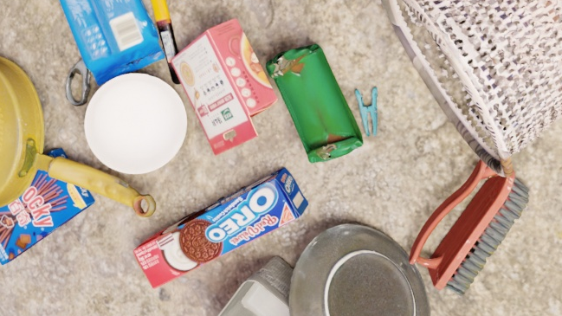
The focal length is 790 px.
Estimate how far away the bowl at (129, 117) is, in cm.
94.6
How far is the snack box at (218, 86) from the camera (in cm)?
89.5
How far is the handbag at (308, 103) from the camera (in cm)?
85.9
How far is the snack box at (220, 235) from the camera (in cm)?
93.7
